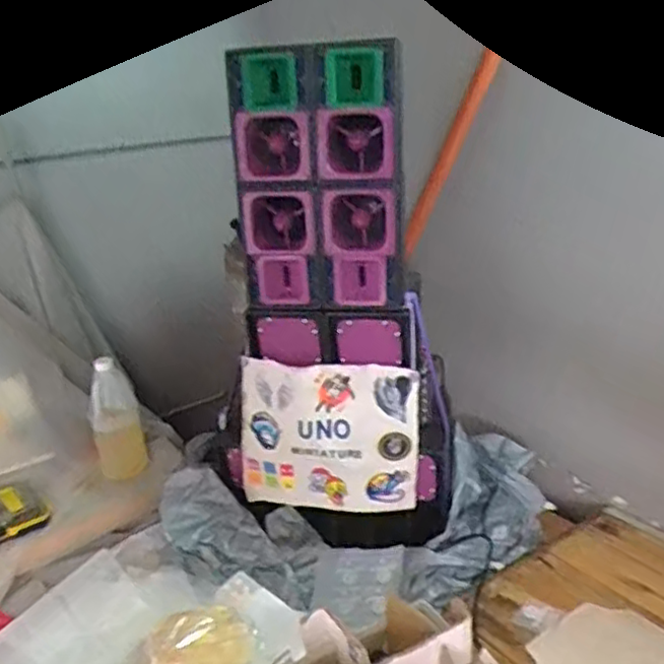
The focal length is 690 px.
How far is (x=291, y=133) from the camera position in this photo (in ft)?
3.277

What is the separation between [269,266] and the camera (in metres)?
1.031

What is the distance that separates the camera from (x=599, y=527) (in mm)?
1118

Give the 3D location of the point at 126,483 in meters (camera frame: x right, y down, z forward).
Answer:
(-0.380, 0.281, 1.271)

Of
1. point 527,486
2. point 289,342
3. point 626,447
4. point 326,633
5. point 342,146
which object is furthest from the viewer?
point 626,447

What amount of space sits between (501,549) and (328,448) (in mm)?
316

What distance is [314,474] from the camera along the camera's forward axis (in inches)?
44.35

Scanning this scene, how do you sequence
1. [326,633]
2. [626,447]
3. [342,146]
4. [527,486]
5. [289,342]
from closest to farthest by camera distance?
[326,633] → [342,146] → [289,342] → [527,486] → [626,447]

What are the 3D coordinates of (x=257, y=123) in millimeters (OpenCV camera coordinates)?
(-105, -295, 971)

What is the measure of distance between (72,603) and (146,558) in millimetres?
166

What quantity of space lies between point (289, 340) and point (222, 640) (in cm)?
44.9

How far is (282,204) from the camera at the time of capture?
101.2 cm

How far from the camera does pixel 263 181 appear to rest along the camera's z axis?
3.238 ft

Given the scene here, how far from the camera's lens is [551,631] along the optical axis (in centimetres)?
91.9

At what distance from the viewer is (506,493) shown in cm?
121.5

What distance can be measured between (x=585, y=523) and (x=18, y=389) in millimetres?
1028

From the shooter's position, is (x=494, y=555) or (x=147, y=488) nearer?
(x=494, y=555)

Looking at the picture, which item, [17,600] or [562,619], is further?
[17,600]

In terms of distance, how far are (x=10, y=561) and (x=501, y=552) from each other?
78.9 cm

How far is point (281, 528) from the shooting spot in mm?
1183

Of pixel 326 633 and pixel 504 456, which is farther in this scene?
pixel 504 456

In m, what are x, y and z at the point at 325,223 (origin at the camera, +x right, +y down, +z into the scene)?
(-0.010, -0.157, 1.001)

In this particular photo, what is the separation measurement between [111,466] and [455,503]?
62.2 cm
